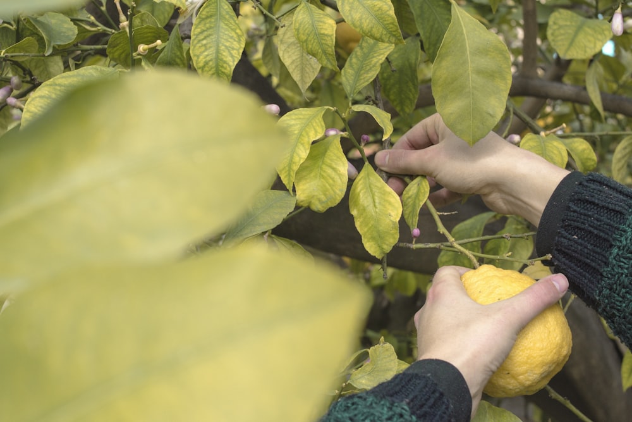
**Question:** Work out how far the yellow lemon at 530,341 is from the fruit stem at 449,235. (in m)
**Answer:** About 0.113 m.

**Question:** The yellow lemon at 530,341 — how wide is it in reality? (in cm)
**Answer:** Maybe 7.9 cm.

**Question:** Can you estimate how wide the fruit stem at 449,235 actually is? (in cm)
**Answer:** Something like 0.5 cm.

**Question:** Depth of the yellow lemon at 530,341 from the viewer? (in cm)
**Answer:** That's 63.1 cm.

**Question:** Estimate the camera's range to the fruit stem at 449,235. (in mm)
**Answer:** The fruit stem at 449,235 sits about 702 mm away.

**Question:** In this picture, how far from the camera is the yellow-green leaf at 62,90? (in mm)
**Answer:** The camera is 626 mm from the yellow-green leaf at 62,90.

